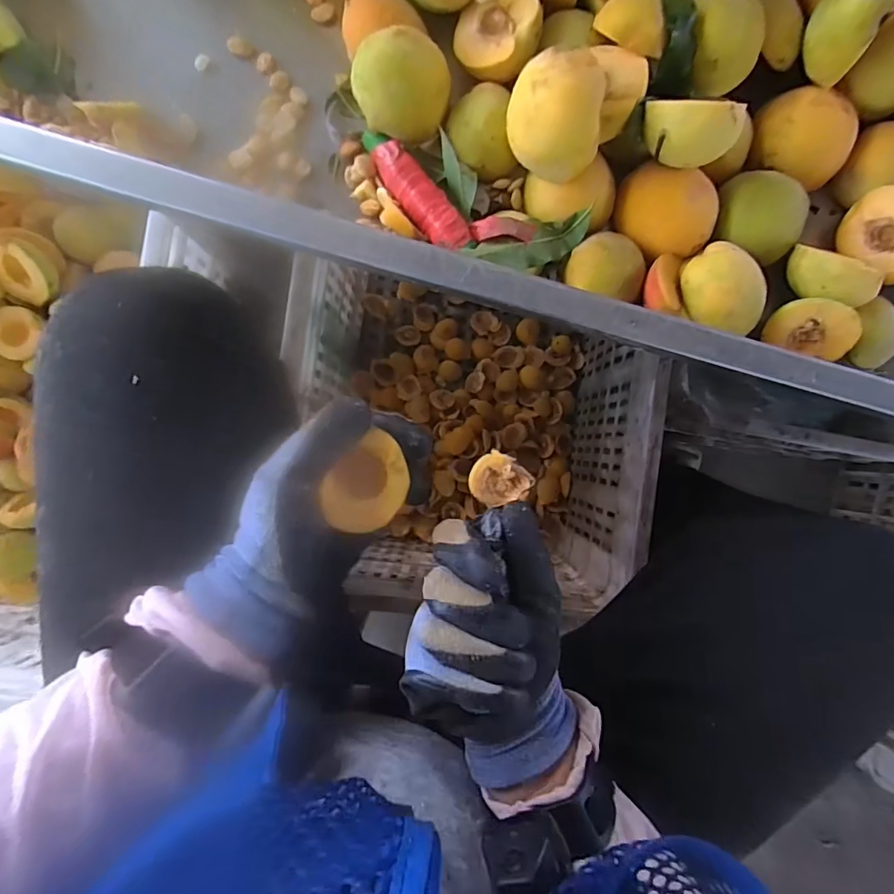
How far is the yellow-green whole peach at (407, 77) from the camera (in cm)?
32.3
